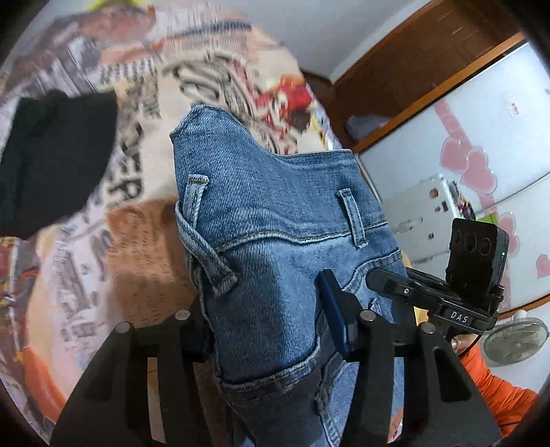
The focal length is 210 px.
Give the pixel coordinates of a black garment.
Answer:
(52, 165)

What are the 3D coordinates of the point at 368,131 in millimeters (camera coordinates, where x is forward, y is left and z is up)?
(1519, -763, 746)

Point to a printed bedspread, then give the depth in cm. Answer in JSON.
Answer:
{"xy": [144, 241], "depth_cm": 16.9}

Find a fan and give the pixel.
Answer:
[512, 337]

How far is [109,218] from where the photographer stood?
153 millimetres

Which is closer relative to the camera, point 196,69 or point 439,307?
point 439,307

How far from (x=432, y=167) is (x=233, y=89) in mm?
1223

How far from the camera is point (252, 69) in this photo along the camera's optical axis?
0.346 metres

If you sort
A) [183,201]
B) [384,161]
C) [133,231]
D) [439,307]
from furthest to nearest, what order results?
[384,161] → [133,231] → [439,307] → [183,201]

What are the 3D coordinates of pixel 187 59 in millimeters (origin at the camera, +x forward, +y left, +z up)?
(267, 156, 286)

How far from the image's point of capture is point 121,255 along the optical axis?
149 millimetres

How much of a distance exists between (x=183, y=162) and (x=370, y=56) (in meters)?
2.322

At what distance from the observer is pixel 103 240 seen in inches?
5.88

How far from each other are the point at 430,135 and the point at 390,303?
128.6 centimetres

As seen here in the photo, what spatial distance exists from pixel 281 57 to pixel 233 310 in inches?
21.26

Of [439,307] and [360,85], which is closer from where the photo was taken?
[439,307]

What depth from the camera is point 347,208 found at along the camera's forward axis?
0.531ft

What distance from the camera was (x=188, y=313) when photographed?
0.255ft

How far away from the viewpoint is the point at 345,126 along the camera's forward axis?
1.666 meters

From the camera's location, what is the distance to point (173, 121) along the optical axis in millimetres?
205
